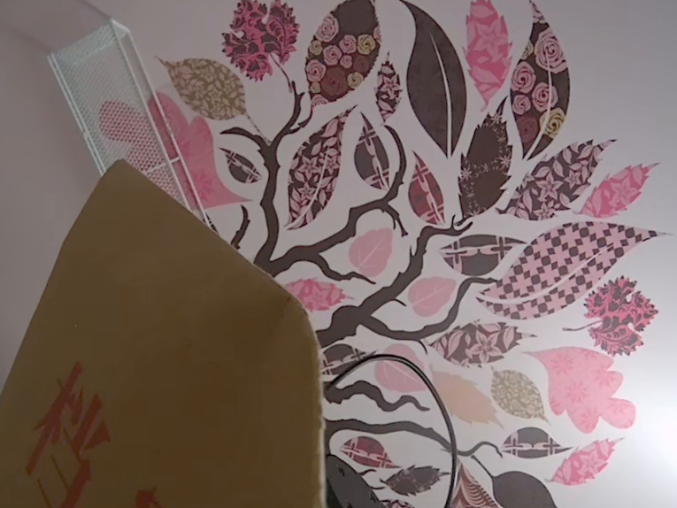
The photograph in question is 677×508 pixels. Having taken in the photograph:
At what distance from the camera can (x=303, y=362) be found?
0.114 m

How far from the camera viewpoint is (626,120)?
70.7 centimetres

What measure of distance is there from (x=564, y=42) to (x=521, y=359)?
1.112ft

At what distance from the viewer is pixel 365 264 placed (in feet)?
2.313

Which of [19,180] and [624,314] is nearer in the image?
[19,180]

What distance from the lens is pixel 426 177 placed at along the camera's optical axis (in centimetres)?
70.2

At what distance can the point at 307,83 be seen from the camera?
0.690 m

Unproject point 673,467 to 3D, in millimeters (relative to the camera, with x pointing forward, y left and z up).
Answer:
(738, -405, -247)

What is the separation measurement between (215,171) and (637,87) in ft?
1.577

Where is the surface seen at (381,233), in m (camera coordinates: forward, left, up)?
(0.704, -0.048, 0.021)

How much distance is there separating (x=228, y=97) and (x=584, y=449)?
578mm

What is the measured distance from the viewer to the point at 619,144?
0.708m

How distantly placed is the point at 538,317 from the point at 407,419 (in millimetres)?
192

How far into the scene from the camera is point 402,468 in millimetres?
729

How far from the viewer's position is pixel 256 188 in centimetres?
69.3

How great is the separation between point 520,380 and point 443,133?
0.289 metres

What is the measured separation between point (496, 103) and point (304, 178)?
228 mm

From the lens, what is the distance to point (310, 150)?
694 millimetres

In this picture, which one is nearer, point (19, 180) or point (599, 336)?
point (19, 180)

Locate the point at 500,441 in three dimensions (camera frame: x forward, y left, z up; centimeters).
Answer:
(72.9, -19.6, -21.7)
